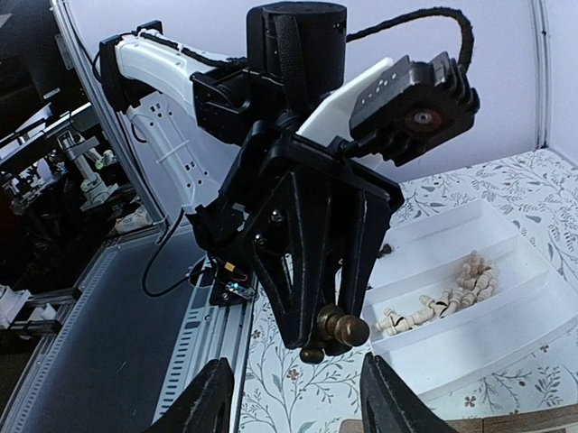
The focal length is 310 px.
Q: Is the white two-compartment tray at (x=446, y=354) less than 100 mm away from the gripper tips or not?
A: nope
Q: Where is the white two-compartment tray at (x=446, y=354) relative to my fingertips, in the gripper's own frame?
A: right by 181 mm, down by 189 mm, forward by 142 mm
